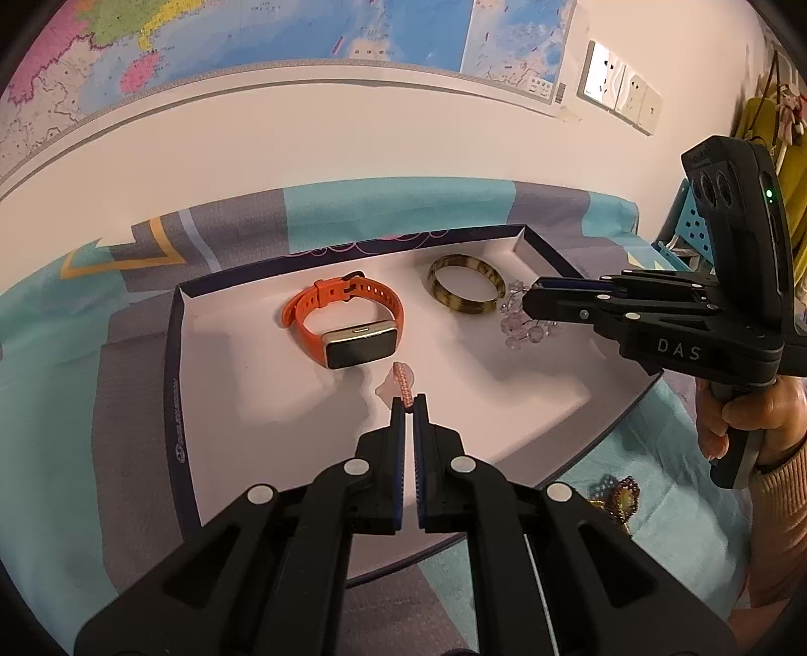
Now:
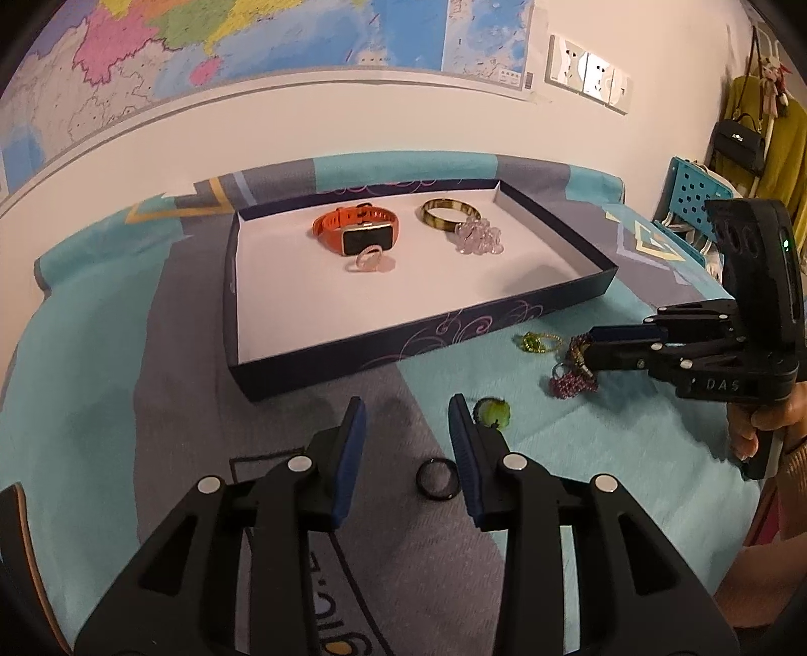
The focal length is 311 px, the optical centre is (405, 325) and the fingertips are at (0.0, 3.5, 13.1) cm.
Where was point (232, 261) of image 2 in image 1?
[174, 389]
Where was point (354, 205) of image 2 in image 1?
[339, 276]
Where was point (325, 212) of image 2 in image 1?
[298, 289]
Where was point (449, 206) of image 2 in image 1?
[463, 264]
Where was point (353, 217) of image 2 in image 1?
[338, 293]
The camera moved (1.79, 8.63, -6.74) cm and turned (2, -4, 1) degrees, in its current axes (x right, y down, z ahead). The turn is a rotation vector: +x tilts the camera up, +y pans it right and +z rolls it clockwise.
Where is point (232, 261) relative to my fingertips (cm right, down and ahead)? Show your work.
Match in image 1: (174, 389)
Lens distortion: too large to triangulate
Estimated depth ≈ 19.5 cm
Right of the camera ≈ -12.5 cm
Down from the camera ≈ -4.6 cm
From the fingertips = (right, down, depth) - fingertips = (-12.5, -4.6, 19.5) - (0.0, 3.5, 13.1) = (-12.5, -8.1, 6.4) cm
Is that point where the fingertips would close? no
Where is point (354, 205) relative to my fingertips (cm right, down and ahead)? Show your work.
Match in image 1: (339, 276)
Lens distortion: too large to triangulate
Estimated depth ≈ 28.4 cm
Right of the camera ≈ -5.0 cm
Down from the camera ≈ -11.7 cm
From the fingertips = (right, down, depth) - fingertips = (-5.0, -11.7, 28.4) - (0.0, 3.5, 13.1) = (-5.0, -15.2, 15.3) cm
Is that point where the fingertips would close? no
